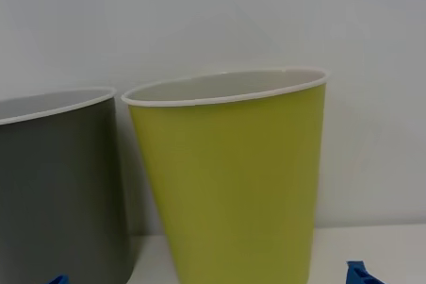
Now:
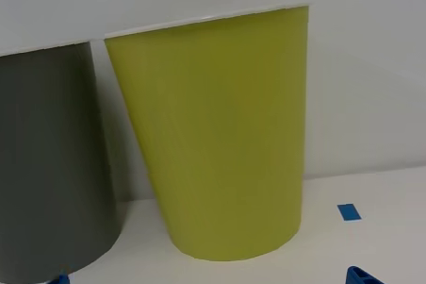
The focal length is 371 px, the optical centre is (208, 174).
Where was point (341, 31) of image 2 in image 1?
[361, 89]
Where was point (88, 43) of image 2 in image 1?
[112, 99]
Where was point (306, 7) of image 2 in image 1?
[323, 84]
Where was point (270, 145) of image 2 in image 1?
[280, 213]
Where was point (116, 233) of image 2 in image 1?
[128, 273]
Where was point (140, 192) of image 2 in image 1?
[155, 227]
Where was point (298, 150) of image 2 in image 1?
[308, 214]
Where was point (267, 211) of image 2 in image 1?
[274, 272]
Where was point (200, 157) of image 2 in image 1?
[211, 220]
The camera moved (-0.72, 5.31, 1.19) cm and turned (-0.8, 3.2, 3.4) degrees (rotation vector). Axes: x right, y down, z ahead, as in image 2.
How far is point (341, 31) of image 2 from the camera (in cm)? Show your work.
In image 1: (361, 89)
Lens distortion: small
Without the rotation = (361, 89) rotated by (0.8, -3.2, -3.4) degrees = (332, 77)
Shift in y = 77 − 31 = 46 px
Pixels from centre = 77 − 174 = -97 px
Depth = (focal length × move down − pixels from centre × move ahead) ÷ shift = (371 × 5.31 − (-97) × 1.19) ÷ 46 = (1970.01 − (-115.43)) ÷ 46 = 2085.44 ÷ 46 = 45.3 cm
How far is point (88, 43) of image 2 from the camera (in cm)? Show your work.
In image 1: (112, 99)
Lens distortion: small
Without the rotation = (112, 99) rotated by (0.8, -3.2, -3.4) degrees = (85, 99)
Shift in y = 99 − 43 = 56 px
Pixels from centre = 99 − 174 = -75 px
Depth = (focal length × move down − pixels from centre × move ahead) ÷ shift = (371 × 5.31 − (-75) × 1.19) ÷ 56 = (1970.01 − (-89.25)) ÷ 56 = 2059.26 ÷ 56 = 36.8 cm
